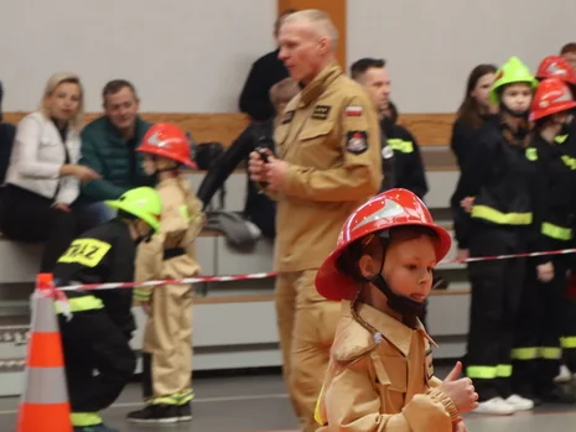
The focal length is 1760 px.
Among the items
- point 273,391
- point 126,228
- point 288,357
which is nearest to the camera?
point 288,357

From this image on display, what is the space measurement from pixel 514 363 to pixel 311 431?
17.0ft

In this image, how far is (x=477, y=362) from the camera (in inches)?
469

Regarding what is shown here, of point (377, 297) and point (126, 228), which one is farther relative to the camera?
point (126, 228)

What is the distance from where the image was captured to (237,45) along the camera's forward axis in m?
16.8

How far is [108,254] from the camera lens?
1090 cm

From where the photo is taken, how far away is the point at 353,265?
487cm

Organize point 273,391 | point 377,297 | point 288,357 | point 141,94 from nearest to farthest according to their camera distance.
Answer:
point 377,297
point 288,357
point 273,391
point 141,94

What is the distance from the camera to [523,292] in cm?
1231

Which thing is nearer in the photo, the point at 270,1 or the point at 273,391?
the point at 273,391

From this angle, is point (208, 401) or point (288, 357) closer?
point (288, 357)

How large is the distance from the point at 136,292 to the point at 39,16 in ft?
17.4

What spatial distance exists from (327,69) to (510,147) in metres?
4.49

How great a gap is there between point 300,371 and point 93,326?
141 inches

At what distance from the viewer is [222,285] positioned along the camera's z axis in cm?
1462

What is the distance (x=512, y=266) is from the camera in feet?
39.1

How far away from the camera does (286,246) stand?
769 cm

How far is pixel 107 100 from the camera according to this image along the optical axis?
13.5 metres

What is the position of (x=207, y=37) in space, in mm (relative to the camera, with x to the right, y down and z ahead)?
(-756, -1680, 16724)

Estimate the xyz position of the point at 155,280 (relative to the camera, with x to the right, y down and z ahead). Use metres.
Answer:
(-0.87, 0.42, 11.63)

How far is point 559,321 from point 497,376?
31.0 inches

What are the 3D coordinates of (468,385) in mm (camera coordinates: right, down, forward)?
(459, 431, 4455)

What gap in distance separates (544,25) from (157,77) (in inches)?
168
